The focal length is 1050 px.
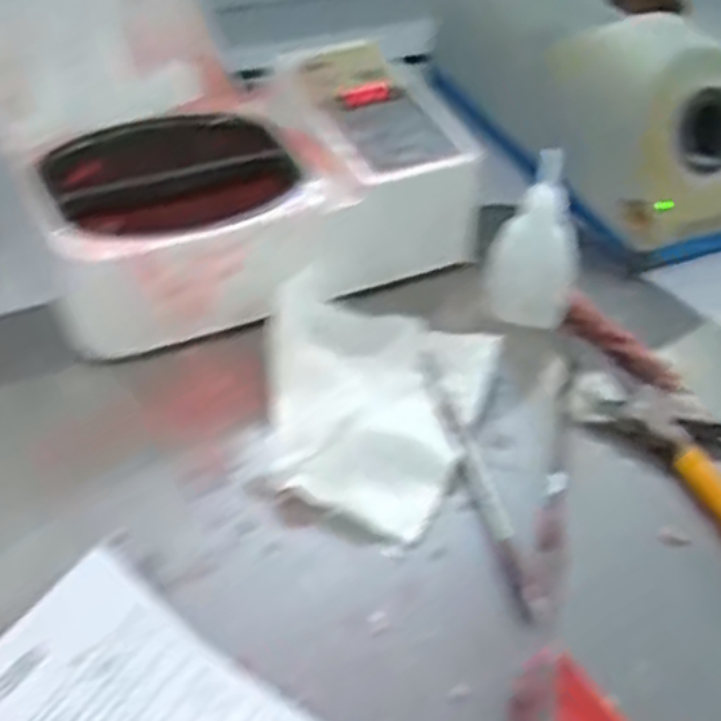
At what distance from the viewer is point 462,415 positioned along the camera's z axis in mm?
429

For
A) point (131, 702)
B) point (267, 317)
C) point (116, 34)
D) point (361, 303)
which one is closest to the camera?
point (131, 702)

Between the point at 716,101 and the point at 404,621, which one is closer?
the point at 404,621

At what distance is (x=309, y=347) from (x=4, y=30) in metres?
0.238

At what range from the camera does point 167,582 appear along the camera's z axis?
365 millimetres

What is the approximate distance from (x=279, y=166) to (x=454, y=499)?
17.6cm

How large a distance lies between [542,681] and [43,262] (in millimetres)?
278

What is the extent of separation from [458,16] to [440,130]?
6.10 inches

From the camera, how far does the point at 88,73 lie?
20.99 inches

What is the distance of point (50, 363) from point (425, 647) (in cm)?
19.7

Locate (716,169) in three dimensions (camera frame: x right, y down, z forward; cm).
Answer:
(17.2, -9.3, 50.5)

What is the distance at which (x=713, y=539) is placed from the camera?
392mm

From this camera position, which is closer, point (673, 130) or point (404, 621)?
point (404, 621)

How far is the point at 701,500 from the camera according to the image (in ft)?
1.322

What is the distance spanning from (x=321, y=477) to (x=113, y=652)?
0.108m

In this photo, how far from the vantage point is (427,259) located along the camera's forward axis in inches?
19.55

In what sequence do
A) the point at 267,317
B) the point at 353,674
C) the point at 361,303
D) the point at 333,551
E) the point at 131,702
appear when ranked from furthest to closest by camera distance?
the point at 361,303
the point at 267,317
the point at 333,551
the point at 353,674
the point at 131,702

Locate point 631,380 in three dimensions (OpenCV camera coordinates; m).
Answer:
(0.114, 0.008, 0.443)

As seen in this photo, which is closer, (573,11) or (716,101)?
(716,101)

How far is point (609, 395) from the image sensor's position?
437mm

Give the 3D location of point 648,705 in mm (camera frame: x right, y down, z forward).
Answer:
(95, 113, 347)

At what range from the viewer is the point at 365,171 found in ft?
1.508

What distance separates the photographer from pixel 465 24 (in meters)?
0.608
